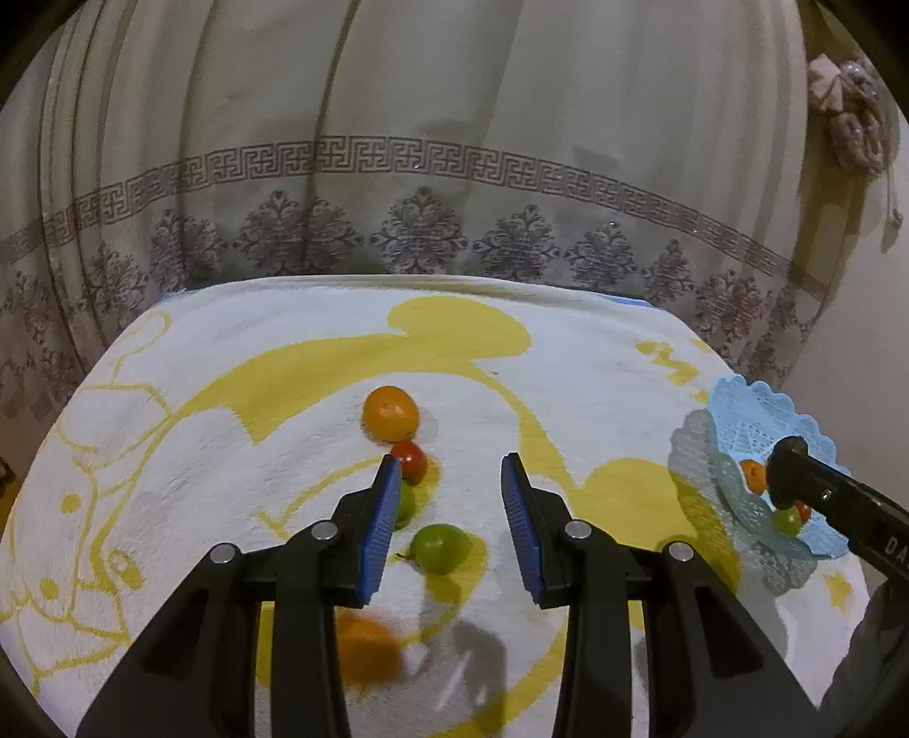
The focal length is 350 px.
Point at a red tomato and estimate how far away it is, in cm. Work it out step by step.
Pixel: (411, 460)
Opposite edges: (401, 442), (421, 480)
Apparent span = √((421 - 401)² + (480 - 442)²) = 43 px
Actual span ≈ 2.7 cm
Depth = focal length · actual span / apparent span = 350 · 2.7 / 43 = 22.0 cm
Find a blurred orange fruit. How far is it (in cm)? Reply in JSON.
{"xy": [367, 650], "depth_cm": 13.0}
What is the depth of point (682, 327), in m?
0.456
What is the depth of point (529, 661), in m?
0.133
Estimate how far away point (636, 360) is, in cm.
35.1
